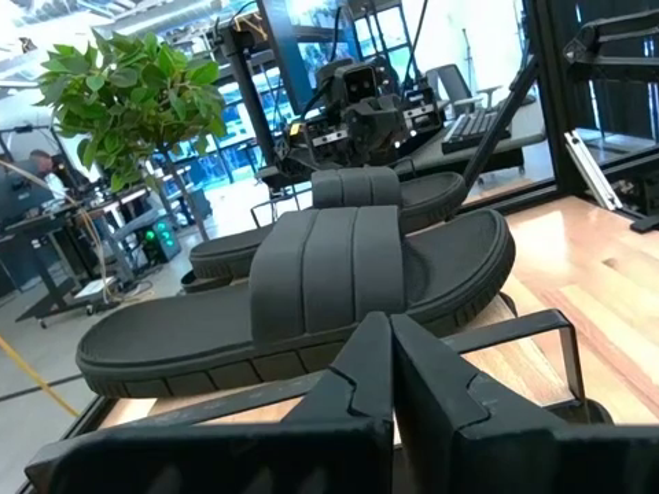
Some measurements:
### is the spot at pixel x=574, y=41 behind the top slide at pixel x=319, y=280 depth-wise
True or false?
true

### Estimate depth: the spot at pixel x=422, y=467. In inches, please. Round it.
Estimated at 3 in.

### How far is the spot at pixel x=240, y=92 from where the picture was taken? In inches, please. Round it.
Depth: 51 in.

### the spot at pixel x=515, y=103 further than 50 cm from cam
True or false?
true

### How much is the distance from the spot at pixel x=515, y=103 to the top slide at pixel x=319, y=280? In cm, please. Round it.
Roughly 66 cm in a straight line.

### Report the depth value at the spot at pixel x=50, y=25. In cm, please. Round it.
It's 430 cm away.

